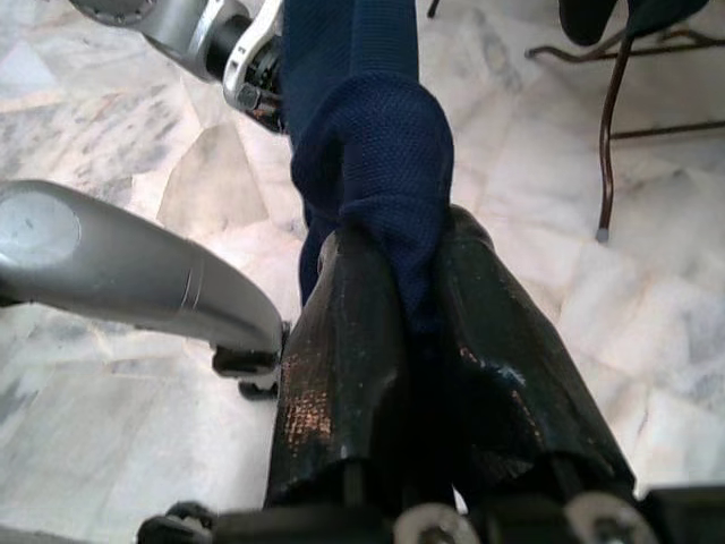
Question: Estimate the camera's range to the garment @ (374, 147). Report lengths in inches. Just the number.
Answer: 3

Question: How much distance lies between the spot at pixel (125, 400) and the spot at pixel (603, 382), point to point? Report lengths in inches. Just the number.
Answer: 36

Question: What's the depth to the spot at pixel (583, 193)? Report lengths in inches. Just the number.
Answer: 43

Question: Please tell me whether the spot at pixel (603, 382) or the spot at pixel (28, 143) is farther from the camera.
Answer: spot at pixel (28, 143)

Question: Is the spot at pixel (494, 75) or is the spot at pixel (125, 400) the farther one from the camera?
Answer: spot at pixel (494, 75)

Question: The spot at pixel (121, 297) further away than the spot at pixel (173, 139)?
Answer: No

